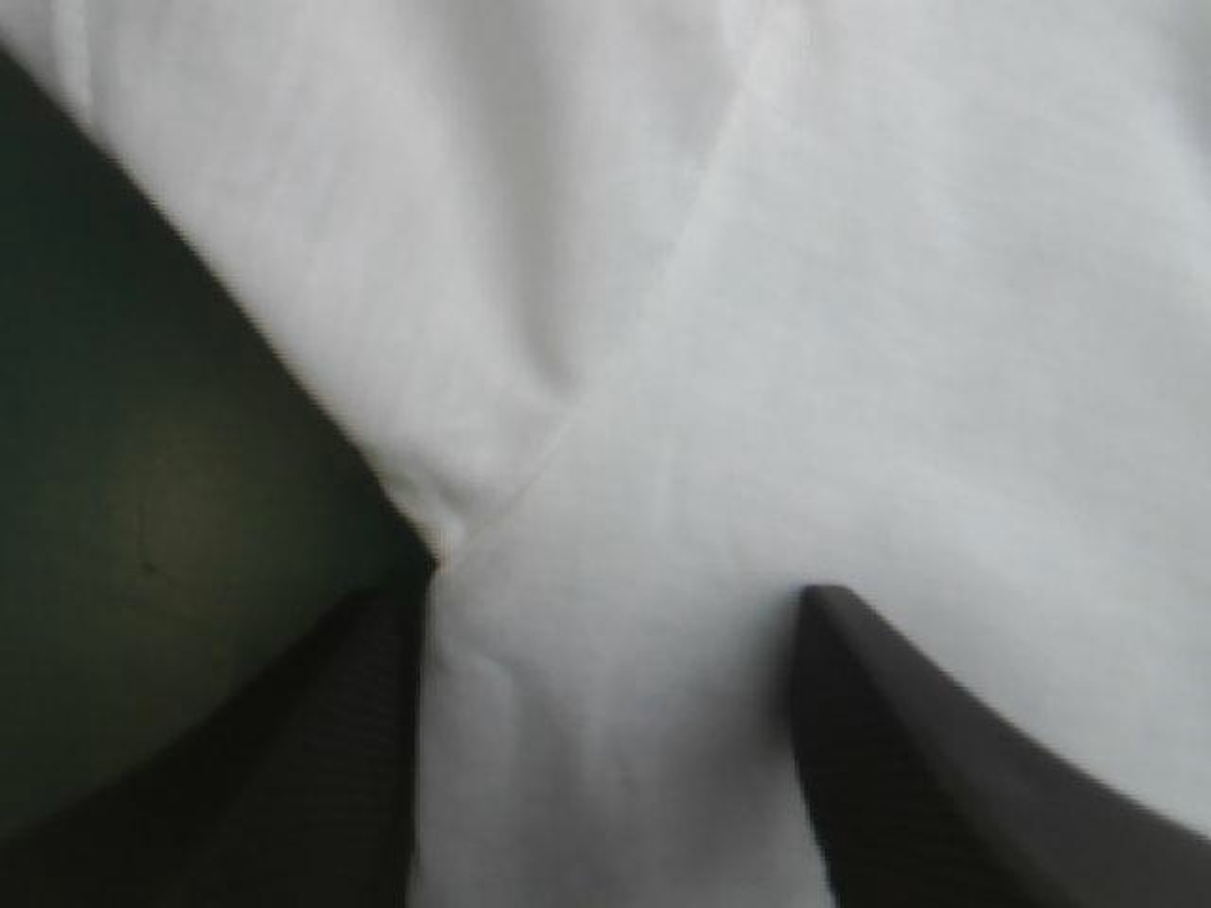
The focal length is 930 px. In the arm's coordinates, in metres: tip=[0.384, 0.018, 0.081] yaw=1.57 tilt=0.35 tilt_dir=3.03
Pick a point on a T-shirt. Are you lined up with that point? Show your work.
T-shirt: at (757, 322)
Spot straight below the gripper: (610, 653)
Offset right in the image: about 0.020 m
Offset up in the image: about 0.041 m
Image right, in the arm's axes = (cos(yaw), sin(yaw)) = (cos(1.57), sin(1.57)) = (0.001, 1.000)
Image up, in the arm's axes = (-sin(yaw), cos(yaw)) = (-1.000, 0.001)
Move = offset right * image right + offset up * image up = 0.020 * (0.001, 1.000) + 0.041 * (-1.000, 0.001) = (-0.041, 0.020) m
Target = tip + move = (0.384, 0.018) + (-0.041, 0.020) = (0.343, 0.038) m
Length of the move = sqrt((-0.041)^2 + 0.020^2) = 0.046 m
Lined up (within 0.02 m)? 0.046 >= 0.02, so no
